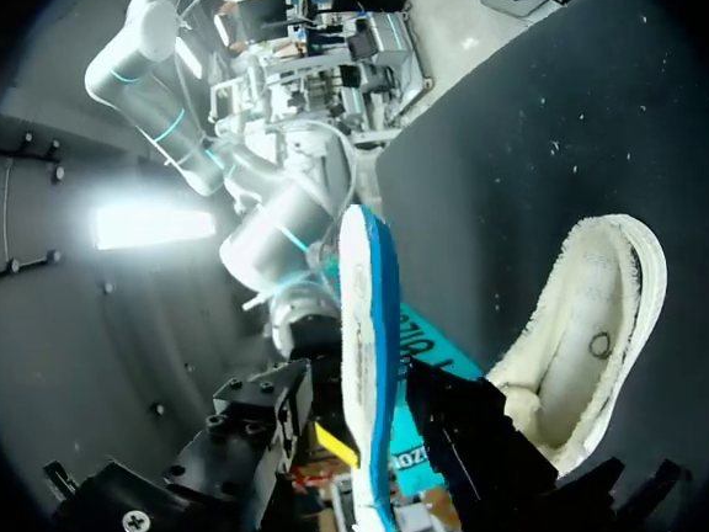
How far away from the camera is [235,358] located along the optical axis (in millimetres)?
4718

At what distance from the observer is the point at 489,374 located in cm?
14.9

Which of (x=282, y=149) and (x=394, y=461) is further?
(x=282, y=149)

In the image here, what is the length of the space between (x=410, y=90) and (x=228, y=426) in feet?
6.688

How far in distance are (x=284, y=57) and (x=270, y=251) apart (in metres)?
2.040

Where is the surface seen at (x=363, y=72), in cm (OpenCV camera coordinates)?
(6.4, -166.8, 177.9)

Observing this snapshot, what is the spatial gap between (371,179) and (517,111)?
1.193 meters

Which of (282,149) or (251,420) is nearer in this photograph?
(251,420)

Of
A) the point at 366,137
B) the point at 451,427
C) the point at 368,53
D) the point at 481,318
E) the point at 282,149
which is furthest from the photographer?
the point at 282,149

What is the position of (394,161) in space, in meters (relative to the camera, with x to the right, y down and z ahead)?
(0.083, -0.220, 0.515)

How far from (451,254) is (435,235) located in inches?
2.15

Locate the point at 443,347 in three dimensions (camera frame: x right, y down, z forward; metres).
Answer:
(0.155, 0.143, 0.420)

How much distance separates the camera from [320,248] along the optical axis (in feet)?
1.236

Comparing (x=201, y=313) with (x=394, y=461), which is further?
(x=201, y=313)

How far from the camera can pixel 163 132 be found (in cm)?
38.5

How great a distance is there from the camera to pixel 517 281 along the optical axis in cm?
23.0

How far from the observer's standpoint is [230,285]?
550.0cm

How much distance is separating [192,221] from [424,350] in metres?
3.259

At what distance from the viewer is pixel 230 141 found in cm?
48.7

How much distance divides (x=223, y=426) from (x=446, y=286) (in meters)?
0.395

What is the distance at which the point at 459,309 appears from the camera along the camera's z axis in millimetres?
377

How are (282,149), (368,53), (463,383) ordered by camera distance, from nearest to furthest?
(463,383)
(368,53)
(282,149)

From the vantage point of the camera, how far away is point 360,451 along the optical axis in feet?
0.433
